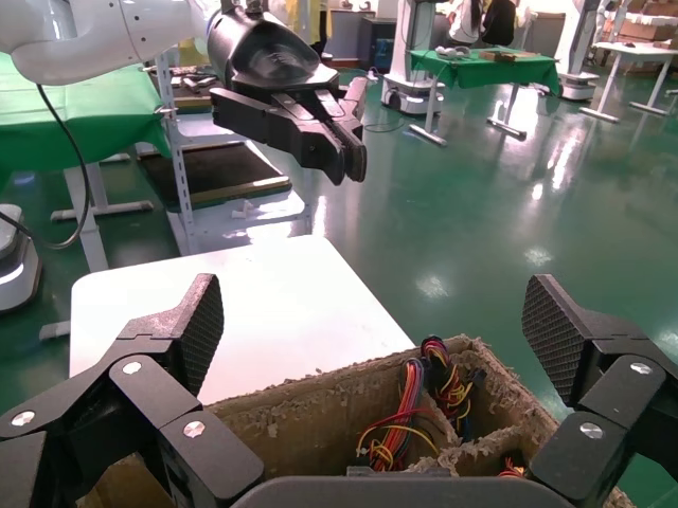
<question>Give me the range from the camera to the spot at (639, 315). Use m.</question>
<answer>2.11 meters.</answer>
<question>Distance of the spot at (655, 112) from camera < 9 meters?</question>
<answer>Yes.</answer>
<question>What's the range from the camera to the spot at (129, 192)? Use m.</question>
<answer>2.70 meters.</answer>
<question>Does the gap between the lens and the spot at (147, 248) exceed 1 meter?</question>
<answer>Yes.</answer>
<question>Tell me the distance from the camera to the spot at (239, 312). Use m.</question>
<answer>0.92 meters.</answer>
